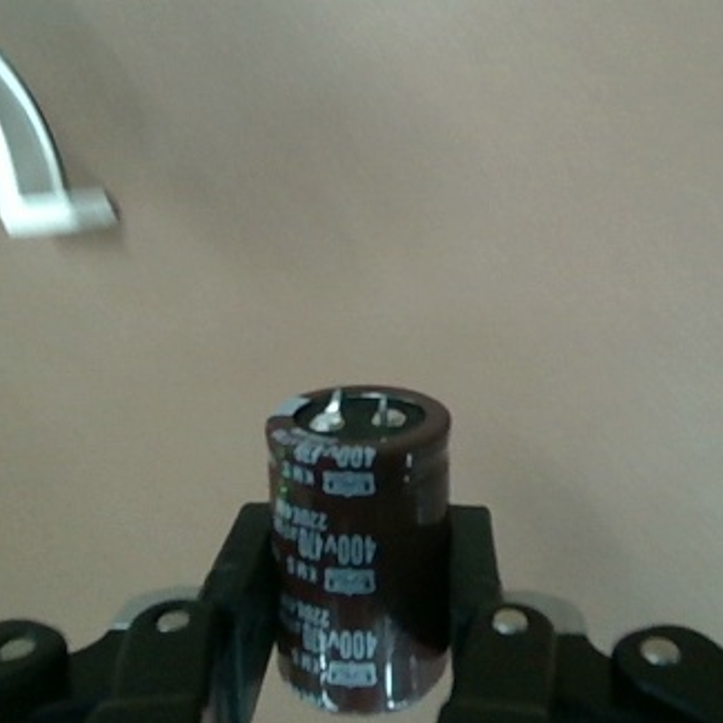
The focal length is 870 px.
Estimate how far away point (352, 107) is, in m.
0.278
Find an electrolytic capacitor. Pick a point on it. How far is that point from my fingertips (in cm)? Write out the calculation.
Where the fingertips would meet: at (362, 584), depth ≈ 16.4 cm
Electrolytic capacitor: at (357, 550), depth ≈ 12.9 cm
Ahead = object depth − fingertip depth = 12.9 − 16.4 = -3.5 cm
Right of the fingertips ≈ 0.1 cm
Down from the fingertips ≈ -1.8 cm
Total distance = √(ahead² + right² + down²) = √((-3.5)² + 0.1² + (-1.8)²) = 3.9 cm
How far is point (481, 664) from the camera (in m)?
0.107
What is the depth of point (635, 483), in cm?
28.0
